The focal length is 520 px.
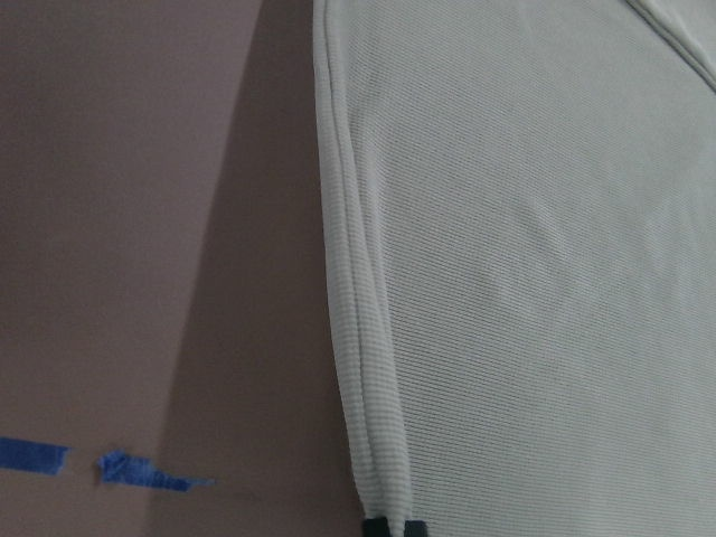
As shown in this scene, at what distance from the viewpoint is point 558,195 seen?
298 mm

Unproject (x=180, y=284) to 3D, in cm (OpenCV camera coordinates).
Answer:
(-7.1, 0.5, 20.7)

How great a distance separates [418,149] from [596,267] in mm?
131

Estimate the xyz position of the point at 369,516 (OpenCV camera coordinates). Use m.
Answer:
(0.004, 0.079, 0.169)

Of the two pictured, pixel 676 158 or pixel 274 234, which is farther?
pixel 676 158

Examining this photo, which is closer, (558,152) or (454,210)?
(454,210)

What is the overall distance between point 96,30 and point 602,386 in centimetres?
30.4

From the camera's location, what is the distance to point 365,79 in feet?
0.831

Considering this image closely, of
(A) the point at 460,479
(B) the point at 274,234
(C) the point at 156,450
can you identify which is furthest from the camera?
(A) the point at 460,479

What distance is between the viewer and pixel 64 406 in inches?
7.33

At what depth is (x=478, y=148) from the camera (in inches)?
10.95

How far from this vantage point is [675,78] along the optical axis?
355mm

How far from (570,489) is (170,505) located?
0.201 meters

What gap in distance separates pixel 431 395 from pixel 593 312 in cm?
11.9

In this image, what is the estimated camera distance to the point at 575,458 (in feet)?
0.919

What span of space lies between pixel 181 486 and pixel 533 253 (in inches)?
8.13

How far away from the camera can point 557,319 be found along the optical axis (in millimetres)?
287

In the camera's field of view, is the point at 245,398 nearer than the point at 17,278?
No

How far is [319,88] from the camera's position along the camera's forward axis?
230 mm

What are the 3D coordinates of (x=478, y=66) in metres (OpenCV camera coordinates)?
(0.065, -0.112, 0.285)

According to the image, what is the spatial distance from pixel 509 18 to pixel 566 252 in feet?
0.453

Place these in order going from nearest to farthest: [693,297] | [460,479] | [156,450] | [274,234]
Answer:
[156,450], [274,234], [460,479], [693,297]

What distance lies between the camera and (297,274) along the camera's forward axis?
227 mm
